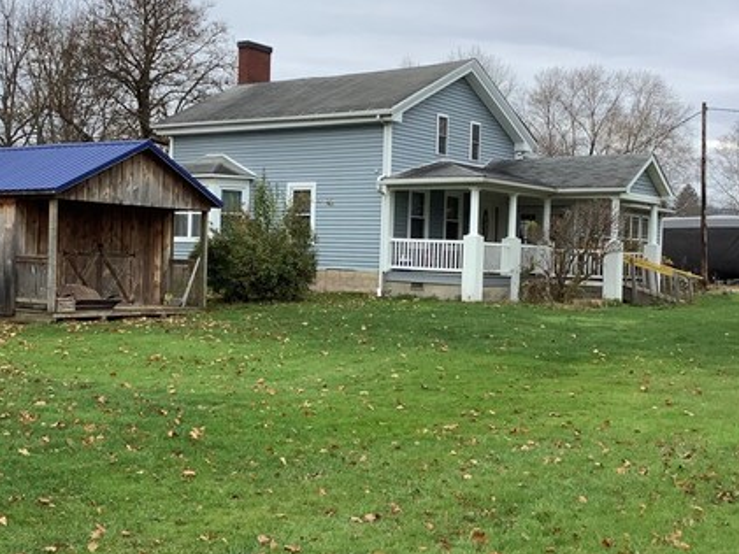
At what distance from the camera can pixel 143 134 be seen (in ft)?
148

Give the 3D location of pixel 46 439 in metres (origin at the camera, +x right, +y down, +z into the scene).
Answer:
(-2.81, 1.41, 8.27)

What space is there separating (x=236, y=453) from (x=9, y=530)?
2507 mm

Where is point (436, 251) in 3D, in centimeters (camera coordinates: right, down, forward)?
(177, -68, 2574)

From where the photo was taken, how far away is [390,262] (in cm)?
2646

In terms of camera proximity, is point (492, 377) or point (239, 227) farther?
point (239, 227)

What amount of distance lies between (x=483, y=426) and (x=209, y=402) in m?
2.91

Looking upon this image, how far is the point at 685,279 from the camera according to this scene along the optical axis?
27886 millimetres

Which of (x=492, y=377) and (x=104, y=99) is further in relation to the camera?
(x=104, y=99)

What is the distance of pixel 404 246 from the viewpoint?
1036 inches

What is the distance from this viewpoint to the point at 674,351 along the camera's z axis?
1565 cm

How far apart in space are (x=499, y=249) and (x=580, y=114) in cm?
4748

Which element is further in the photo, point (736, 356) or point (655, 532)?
point (736, 356)

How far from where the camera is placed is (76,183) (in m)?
18.5

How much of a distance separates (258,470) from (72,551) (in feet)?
7.45

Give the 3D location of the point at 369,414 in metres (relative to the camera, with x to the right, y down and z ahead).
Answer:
(0.00, 1.43, 10.01)

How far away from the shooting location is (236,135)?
2947cm

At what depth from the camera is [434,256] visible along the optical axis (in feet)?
84.4

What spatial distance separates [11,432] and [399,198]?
64.4ft

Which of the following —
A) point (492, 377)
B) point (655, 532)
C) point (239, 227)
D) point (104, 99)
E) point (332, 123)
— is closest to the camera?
point (655, 532)

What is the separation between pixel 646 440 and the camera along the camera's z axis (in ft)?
29.6

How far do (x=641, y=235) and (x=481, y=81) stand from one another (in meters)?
7.58

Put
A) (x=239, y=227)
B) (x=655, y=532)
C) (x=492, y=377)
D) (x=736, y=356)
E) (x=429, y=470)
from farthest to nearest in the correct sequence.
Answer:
(x=239, y=227), (x=736, y=356), (x=492, y=377), (x=429, y=470), (x=655, y=532)
